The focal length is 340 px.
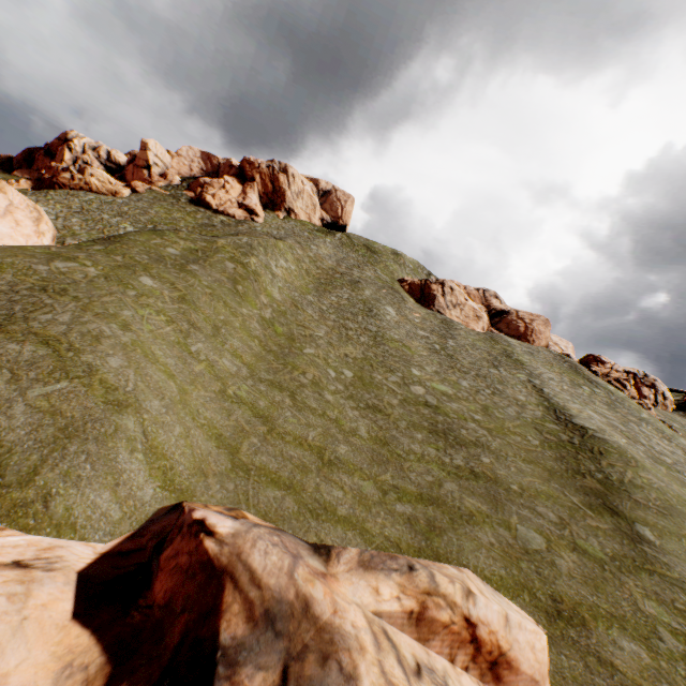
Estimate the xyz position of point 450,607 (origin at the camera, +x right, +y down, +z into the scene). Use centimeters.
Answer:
(273, 669, 869)

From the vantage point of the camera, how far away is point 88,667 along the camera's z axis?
6.26 metres

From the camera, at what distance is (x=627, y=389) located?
4228cm

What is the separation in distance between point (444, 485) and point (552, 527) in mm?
4905

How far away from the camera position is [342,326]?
111ft

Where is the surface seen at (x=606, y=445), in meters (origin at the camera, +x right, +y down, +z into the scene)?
(18.06, 7.03, 23.55)

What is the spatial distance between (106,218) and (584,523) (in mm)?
55479

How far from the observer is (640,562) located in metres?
14.4

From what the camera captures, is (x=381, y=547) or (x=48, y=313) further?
(x=48, y=313)

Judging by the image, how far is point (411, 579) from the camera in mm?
8992

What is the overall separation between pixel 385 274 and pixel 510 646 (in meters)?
57.7

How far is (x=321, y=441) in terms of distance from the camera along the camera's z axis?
17500mm

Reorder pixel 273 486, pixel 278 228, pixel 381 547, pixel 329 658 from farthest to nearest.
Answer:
pixel 278 228, pixel 273 486, pixel 381 547, pixel 329 658

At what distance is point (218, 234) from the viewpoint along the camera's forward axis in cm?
5072

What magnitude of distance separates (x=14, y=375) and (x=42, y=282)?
794 cm

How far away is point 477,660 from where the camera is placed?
8492mm

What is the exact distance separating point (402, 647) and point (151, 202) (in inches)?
2486

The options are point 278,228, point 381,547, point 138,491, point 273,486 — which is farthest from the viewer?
point 278,228

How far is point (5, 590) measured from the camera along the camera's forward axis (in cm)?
638

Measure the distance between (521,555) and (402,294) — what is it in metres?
43.5

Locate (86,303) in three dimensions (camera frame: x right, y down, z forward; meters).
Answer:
(-11.94, -1.82, 15.95)

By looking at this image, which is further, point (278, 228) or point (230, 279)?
point (278, 228)

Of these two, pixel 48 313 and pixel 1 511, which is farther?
pixel 48 313
